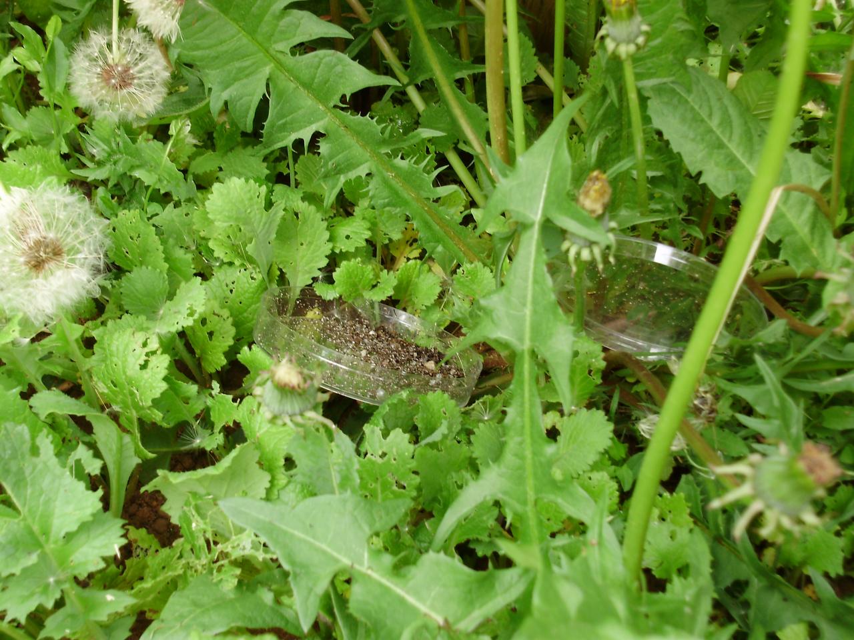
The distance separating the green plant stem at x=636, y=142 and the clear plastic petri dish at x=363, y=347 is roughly 131 mm.
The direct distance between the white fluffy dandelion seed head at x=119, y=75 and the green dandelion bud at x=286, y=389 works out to 194 mm.
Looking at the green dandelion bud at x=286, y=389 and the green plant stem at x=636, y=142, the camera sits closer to the green dandelion bud.
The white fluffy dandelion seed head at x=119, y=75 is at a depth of 412 mm.
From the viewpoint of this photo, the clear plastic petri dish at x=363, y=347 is 388 mm away.
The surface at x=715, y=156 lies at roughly 347 mm from the camera.
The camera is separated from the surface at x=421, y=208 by 389 mm.
